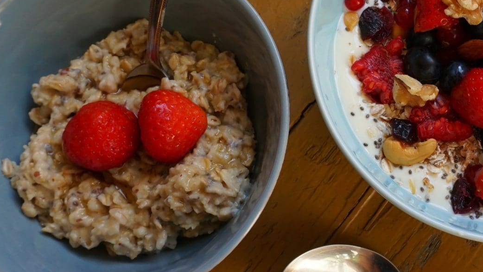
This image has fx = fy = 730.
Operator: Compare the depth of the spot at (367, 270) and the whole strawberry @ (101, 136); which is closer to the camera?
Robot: the whole strawberry @ (101, 136)
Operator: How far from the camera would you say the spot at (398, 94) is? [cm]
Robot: around 32.1 centimeters
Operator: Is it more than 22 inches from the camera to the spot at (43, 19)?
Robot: no
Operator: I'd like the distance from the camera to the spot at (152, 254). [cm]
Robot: around 30.5 centimeters
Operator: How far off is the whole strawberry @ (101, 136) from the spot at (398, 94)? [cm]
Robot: around 12.4 centimeters
